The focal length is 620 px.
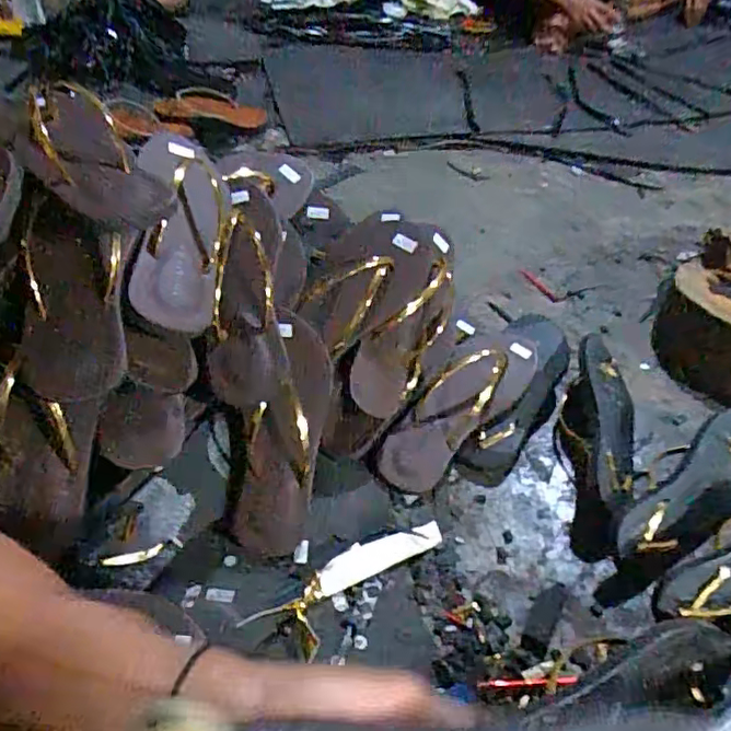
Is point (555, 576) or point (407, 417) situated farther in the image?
point (407, 417)

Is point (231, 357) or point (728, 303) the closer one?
point (231, 357)

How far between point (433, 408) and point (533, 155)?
0.805m

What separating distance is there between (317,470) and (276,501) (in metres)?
0.051

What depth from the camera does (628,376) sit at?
81.0 centimetres

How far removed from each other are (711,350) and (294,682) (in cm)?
70.4

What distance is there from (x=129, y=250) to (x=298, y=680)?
0.385 m

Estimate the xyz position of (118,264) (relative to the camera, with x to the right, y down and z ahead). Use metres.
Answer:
(-0.199, -0.082, 0.502)

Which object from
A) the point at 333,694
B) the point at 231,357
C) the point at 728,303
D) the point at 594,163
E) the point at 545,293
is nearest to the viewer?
the point at 333,694

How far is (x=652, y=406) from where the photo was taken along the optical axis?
0.768 metres

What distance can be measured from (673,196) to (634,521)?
2.762ft

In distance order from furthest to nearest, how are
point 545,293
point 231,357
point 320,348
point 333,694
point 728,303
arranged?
point 545,293
point 728,303
point 320,348
point 231,357
point 333,694

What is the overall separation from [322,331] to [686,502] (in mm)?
392

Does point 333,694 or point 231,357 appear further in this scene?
point 231,357

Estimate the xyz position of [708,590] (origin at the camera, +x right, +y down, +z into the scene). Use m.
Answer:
(0.294, 0.193, 0.535)

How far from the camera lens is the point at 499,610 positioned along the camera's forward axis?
22.72 inches

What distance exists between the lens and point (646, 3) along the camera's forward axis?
6.023 feet

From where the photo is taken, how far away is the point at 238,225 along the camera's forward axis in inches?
22.96

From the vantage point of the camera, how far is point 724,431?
0.636 m

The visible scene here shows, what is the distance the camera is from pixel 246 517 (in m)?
0.592

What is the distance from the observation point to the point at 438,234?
27.84 inches

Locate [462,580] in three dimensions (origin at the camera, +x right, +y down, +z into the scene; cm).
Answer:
(9.4, 20.8, 60.2)

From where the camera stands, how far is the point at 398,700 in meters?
0.230
